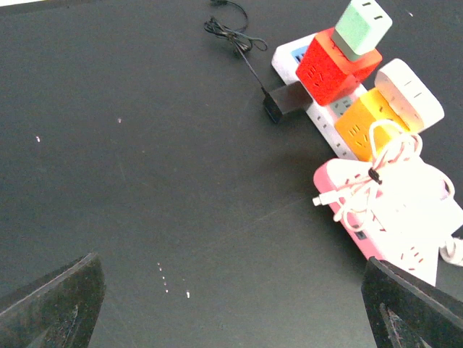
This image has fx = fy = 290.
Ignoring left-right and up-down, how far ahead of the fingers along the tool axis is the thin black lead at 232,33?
around 36 centimeters
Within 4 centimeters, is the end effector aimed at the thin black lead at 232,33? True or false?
false
